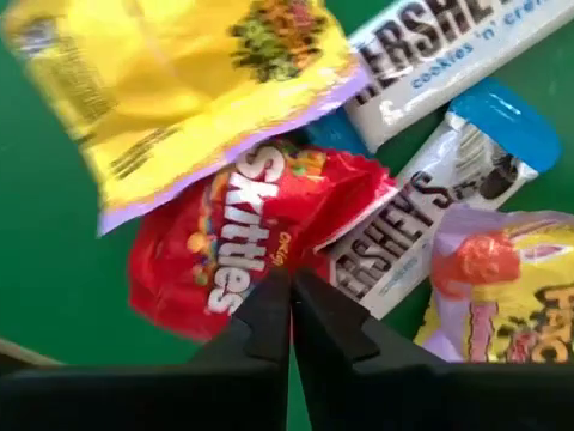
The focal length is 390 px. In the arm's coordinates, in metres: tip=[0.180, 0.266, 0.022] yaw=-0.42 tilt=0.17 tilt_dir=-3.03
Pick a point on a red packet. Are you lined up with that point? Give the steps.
Red packet: at (227, 253)
Where the gripper would land: (297, 245)
Error right in the image ≈ -0.019 m
Error up in the image ≈ 0.008 m (measured parallel to the ground, though from here the point appears below the landing spot)
Image right, in the arm's axes = (cos(yaw), sin(yaw)) = (cos(-0.42), sin(-0.42)) = (0.913, -0.408)
Image up, in the arm's axes = (-sin(yaw), cos(yaw)) = (0.408, 0.913)
Move = error right * image right + error up * image up = -0.019 * (0.913, -0.408) + 0.008 * (0.408, 0.913) = (-0.014, 0.015) m
Goal = tip + move = (0.180, 0.266) + (-0.014, 0.015) = (0.166, 0.281) m
Length of the move = sqrt((-0.014)^2 + 0.015^2) = 0.021 m
Lined up (within 0.02 m)? 0.021 >= 0.02, so no
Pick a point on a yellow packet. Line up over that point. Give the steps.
Yellow packet: at (179, 89)
Where the gripper would land: (297, 245)
Error right in the image ≈ -0.033 m
Error up in the image ≈ 0.050 m
Image right, in the arm's axes = (cos(yaw), sin(yaw)) = (cos(-0.42), sin(-0.42)) = (0.913, -0.408)
Image up, in the arm's axes = (-sin(yaw), cos(yaw)) = (0.408, 0.913)
Move = error right * image right + error up * image up = -0.033 * (0.913, -0.408) + 0.050 * (0.408, 0.913) = (-0.010, 0.059) m
Goal = tip + move = (0.180, 0.266) + (-0.010, 0.059) = (0.170, 0.325) m
Length of the move = sqrt((-0.010)^2 + 0.059^2) = 0.060 m
Lined up already (within 0.02 m)? 0.060 >= 0.02, so no
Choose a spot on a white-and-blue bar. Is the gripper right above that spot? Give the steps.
White-and-blue bar: at (465, 42)
Where the gripper would land: (297, 245)
Error right in the image ≈ 0.038 m
Error up in the image ≈ 0.062 m
Image right, in the arm's axes = (cos(yaw), sin(yaw)) = (cos(-0.42), sin(-0.42)) = (0.913, -0.408)
Image up, in the arm's axes = (-sin(yaw), cos(yaw)) = (0.408, 0.913)
Move = error right * image right + error up * image up = 0.038 * (0.913, -0.408) + 0.062 * (0.408, 0.913) = (0.060, 0.041) m
Goal = tip + move = (0.180, 0.266) + (0.060, 0.041) = (0.240, 0.307) m
Length of the move = sqrt(0.060^2 + 0.041^2) = 0.073 m
Lined up (within 0.02 m)? 0.073 >= 0.02, so no
